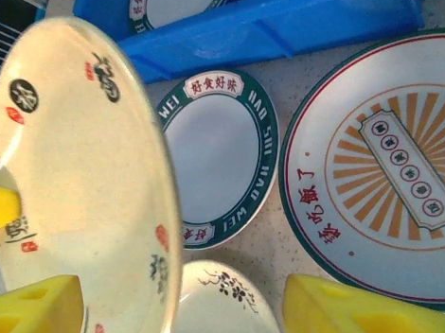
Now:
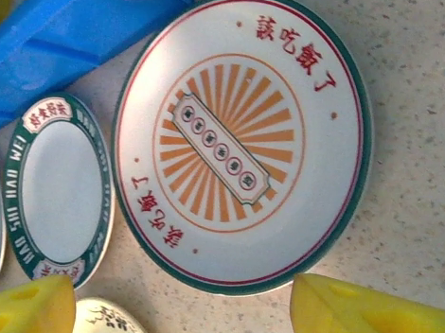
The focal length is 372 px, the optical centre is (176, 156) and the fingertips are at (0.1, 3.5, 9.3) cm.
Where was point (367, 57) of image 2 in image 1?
out of view
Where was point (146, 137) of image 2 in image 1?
[323, 136]
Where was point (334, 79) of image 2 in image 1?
out of view
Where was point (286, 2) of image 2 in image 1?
out of view
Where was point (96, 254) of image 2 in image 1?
[233, 225]
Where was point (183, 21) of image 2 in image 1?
[410, 42]
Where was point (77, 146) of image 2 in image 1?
[237, 122]
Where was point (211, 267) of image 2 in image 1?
[367, 272]
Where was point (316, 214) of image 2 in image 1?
out of view
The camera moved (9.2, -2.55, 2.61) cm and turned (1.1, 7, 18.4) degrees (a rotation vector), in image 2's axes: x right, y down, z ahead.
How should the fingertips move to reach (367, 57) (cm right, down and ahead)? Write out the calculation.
In image 1: out of view, so can't triangulate
Depth by eye: about 18.6 cm
Right of the camera: about 9.7 cm
Down from the camera: about -5.0 cm
Offset = (right, down, depth) - fingertips = (9.7, -5.0, 18.6) - (0.1, 3.5, 9.3) = (9.6, -8.5, 9.3) cm
Between the fingers? no
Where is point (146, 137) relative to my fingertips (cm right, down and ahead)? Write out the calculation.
In image 1: (323, 136)
Lens distortion: small
Without the rotation = (323, 136) rotated by (-1.1, -7, -18.4) degrees = (261, 107)
Parallax in x = 261 - 146 = 115 px
Pixels from centre = 261 - 176 = 85 px
Depth = (focal length * move right - pixels from centre * move ahead) / parallax = (372 * 9.2 - 85 * 2.61) / 115 = (3422.4 - 221.85) / 115 = 3200.55 / 115 = 27.8 cm
Right of the camera = (x - centre x) * depth / focal length = (146 - 176) * 27.8 / 372 = -2.2 cm
Down from the camera = (y - centre y) * depth / focal length = (137 - 156) * 27.8 / 372 = -1.4 cm
Offset = (right, down, depth) - fingertips = (-2.2, -1.4, 27.8) - (0.1, 3.5, 9.3) = (-2.3, -4.9, 18.5) cm
Between the fingers? no
